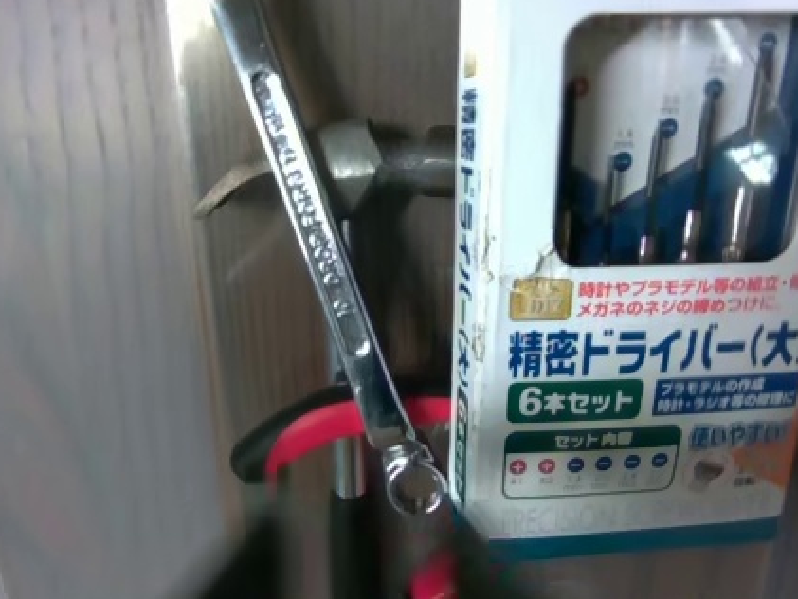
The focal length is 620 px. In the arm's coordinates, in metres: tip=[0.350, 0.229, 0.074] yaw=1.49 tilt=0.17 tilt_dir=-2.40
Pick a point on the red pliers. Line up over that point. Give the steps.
Red pliers: pixel (302, 438)
Going straight down, the gripper lands at: (392, 396)
Offset right in the image ≈ -0.023 m
Offset up in the image ≈ -0.014 m
Image right, in the arm's axes = (cos(yaw), sin(yaw)) = (cos(1.49), sin(1.49)) = (0.081, 0.997)
Image up, in the arm's axes = (-sin(yaw), cos(yaw)) = (-0.997, 0.081)
Move = offset right * image right + offset up * image up = -0.023 * (0.081, 0.997) + (-0.014) * (-0.997, 0.081) = (0.012, -0.024) m
Goal = tip + move = (0.350, 0.229) + (0.012, -0.024) = (0.362, 0.205) m
Distance to move = sqrt(0.012^2 + (-0.024)^2) = 0.027 m
Already lined up (within 0.02 m)? 0.027 >= 0.02, so no
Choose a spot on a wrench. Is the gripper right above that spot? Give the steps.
Wrench: pixel (321, 234)
Going straight down, the gripper lands at: (392, 396)
Offset right in the image ≈ -0.017 m
Offset up in the image ≈ 0.039 m
Image right, in the arm's axes = (cos(yaw), sin(yaw)) = (cos(1.49), sin(1.49)) = (0.081, 0.997)
Image up, in the arm's axes = (-sin(yaw), cos(yaw)) = (-0.997, 0.081)
Move = offset right * image right + offset up * image up = -0.017 * (0.081, 0.997) + 0.039 * (-0.997, 0.081) = (-0.040, -0.014) m
Goal = tip + move = (0.350, 0.229) + (-0.040, -0.014) = (0.310, 0.215) m
Distance to move = sqrt((-0.040)^2 + (-0.014)^2) = 0.042 m
Lined up (within 0.02 m)? 0.042 >= 0.02, so no
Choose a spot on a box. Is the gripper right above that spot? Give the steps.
Box: pixel (652, 272)
Going straight down, the gripper lands at: (392, 396)
Offset right in the image ≈ 0.051 m
Offset up in the image ≈ 0.035 m
Image right, in the arm's axes = (cos(yaw), sin(yaw)) = (cos(1.49), sin(1.49)) = (0.081, 0.997)
Image up, in the arm's axes = (-sin(yaw), cos(yaw)) = (-0.997, 0.081)
Move = offset right * image right + offset up * image up = 0.051 * (0.081, 0.997) + 0.035 * (-0.997, 0.081) = (-0.031, 0.054) m
Goal = tip + move = (0.350, 0.229) + (-0.031, 0.054) = (0.319, 0.283) m
Distance to move = sqrt((-0.031)^2 + 0.054^2) = 0.062 m
Lined up (within 0.02 m)? 0.062 >= 0.02, so no
